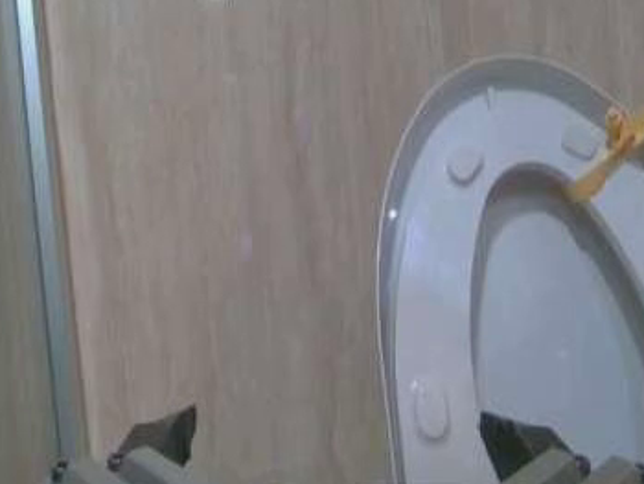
| the surface at <589, 234> camera depth (centimetres) | 67 |
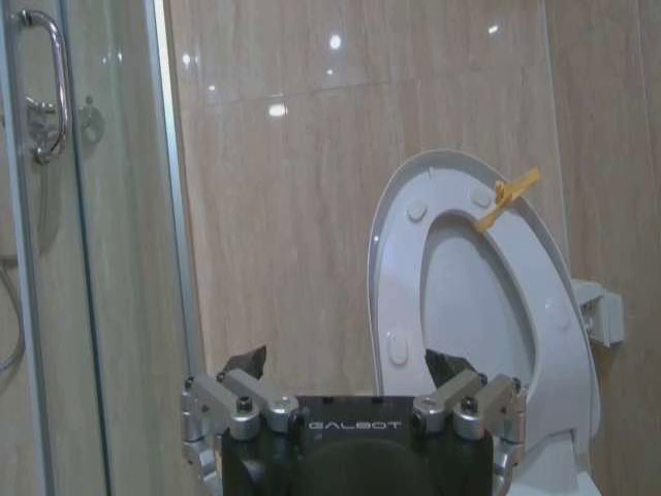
| the surface at <102, 363> camera depth (centimetres) | 53 |
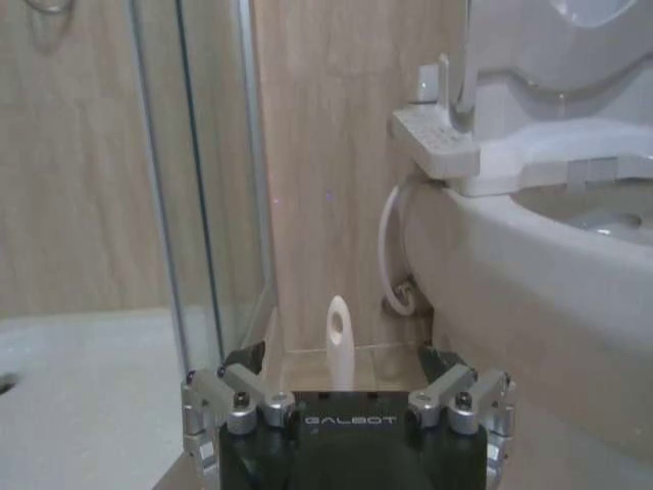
| the surface at <584, 365> camera depth (centimetres) | 35 |
